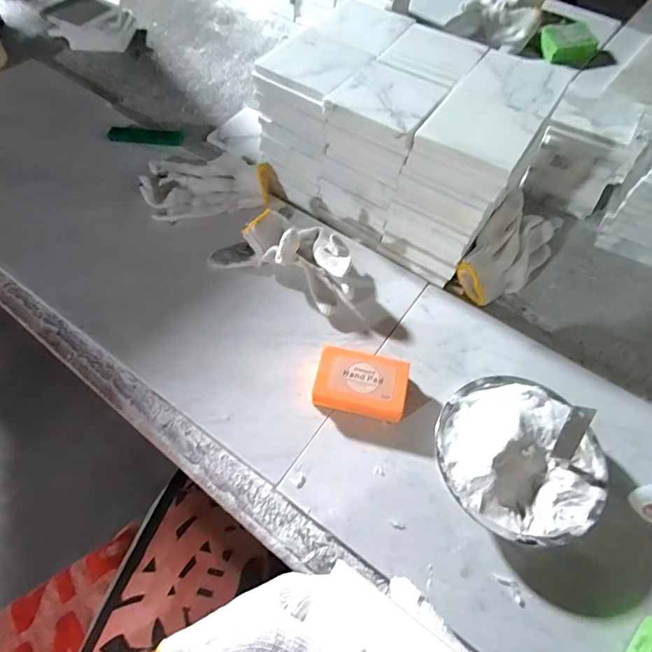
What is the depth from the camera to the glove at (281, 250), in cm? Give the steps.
Edge pixels: (212, 253), (363, 320)
True size across the line of sight ≈ 20.1 cm
Size in the image = √((363 - 212)² + (320 - 253)²) = 165 px
Focal length ≈ 430 px
Depth = focal length · true size / size in the image = 430 · 20.1 / 165 = 52.4 cm
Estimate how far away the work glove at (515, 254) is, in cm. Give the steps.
Edge pixels: (538, 215), (472, 302)
True size across the line of sight ≈ 14.0 cm
Size in the image = √((538 - 472)² + (302 - 215)²) = 109 px
Depth = focal length · true size / size in the image = 430 · 14.0 / 109 = 55.2 cm
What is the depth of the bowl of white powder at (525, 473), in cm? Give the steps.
Edge pixels: (437, 461), (606, 461)
True size across the line of sight ≈ 16.1 cm
Size in the image = 606 - 437 = 169 px
Depth = focal length · true size / size in the image = 430 · 16.1 / 169 = 41.0 cm
